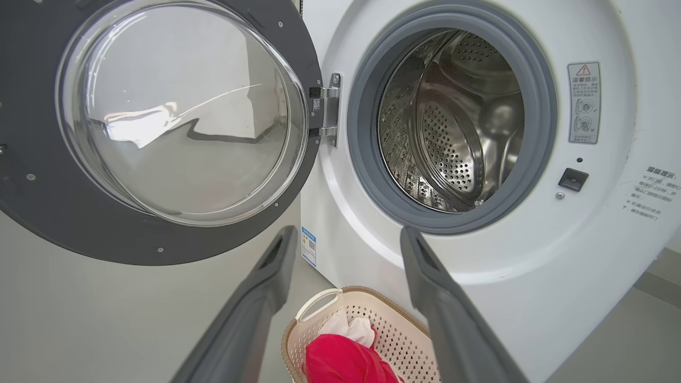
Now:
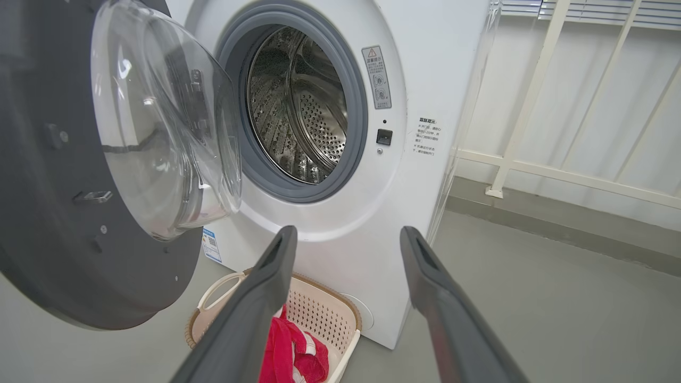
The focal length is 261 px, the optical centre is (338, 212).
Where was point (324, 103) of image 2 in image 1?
[453, 117]
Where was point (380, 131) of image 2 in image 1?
[568, 170]
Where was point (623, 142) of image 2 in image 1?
out of view
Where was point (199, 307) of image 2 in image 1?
[297, 318]
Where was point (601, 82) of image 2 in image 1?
out of view
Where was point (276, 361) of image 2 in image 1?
out of view
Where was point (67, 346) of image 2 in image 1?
[175, 316]
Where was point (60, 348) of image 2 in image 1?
[168, 316]
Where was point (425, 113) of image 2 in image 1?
[660, 162]
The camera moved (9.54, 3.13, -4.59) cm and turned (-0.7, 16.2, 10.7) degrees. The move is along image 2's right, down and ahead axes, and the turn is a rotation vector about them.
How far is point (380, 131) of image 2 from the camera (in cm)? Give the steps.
In image 1: (568, 170)
Lens distortion: too large to triangulate
Depth ~ 39.1 cm
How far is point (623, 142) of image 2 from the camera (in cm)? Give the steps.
In image 1: out of view, so can't triangulate
Depth ~ 99.7 cm
